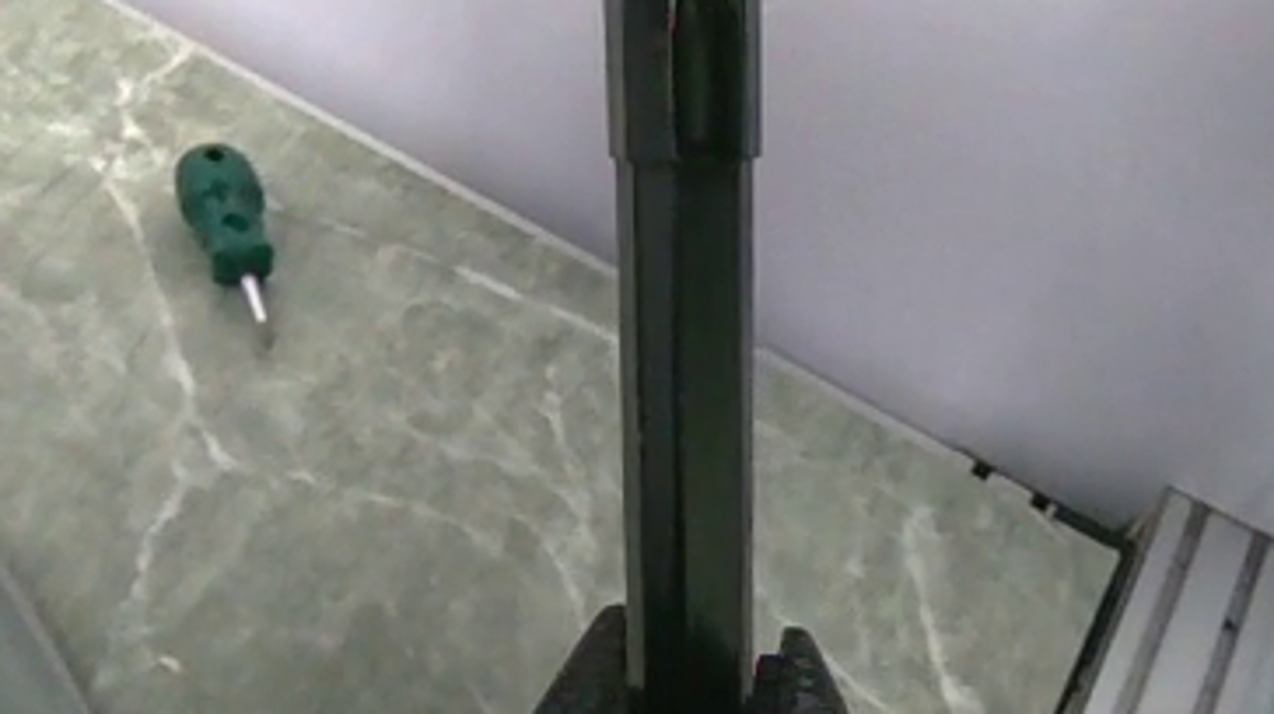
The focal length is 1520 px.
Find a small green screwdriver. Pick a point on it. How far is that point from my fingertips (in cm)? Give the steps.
Where the fingertips would meet: pixel (725, 653), depth ~ 14.9 cm
Small green screwdriver: pixel (218, 194), depth ~ 61.0 cm
Forward = object depth - fingertip depth = 61.0 - 14.9 = 46.1 cm
Right of the fingertips ~ -22.4 cm
Down from the fingertips ~ -13.1 cm
Straight-line distance = sqrt(forward**2 + right**2 + down**2) = sqrt(46.1**2 + (-22.4)**2 + (-13.1)**2) = 52.9 cm
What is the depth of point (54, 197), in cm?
62.1
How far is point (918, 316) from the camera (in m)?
0.667
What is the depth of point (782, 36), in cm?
60.1
